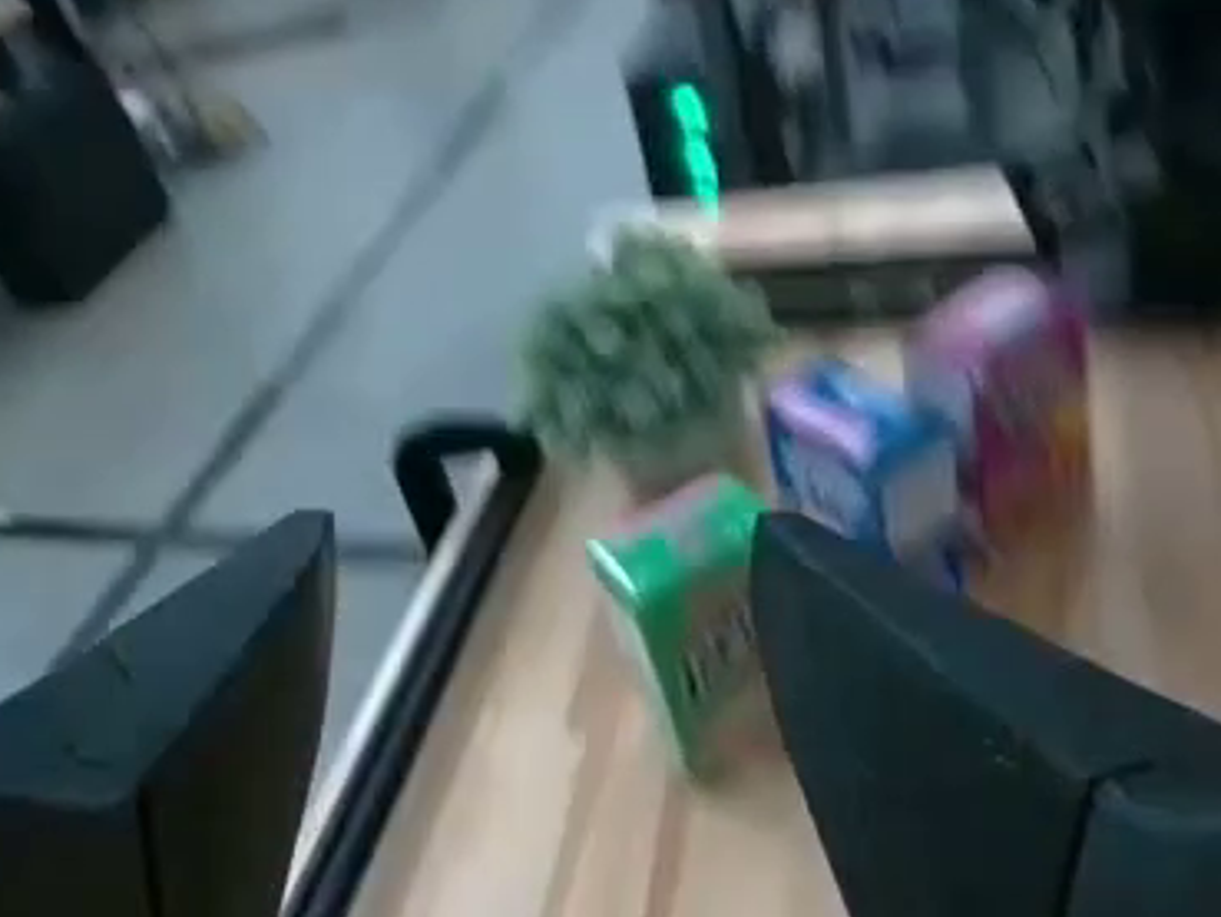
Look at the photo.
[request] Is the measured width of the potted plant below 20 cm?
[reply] yes
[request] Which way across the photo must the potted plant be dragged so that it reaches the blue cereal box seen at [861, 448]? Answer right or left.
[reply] right
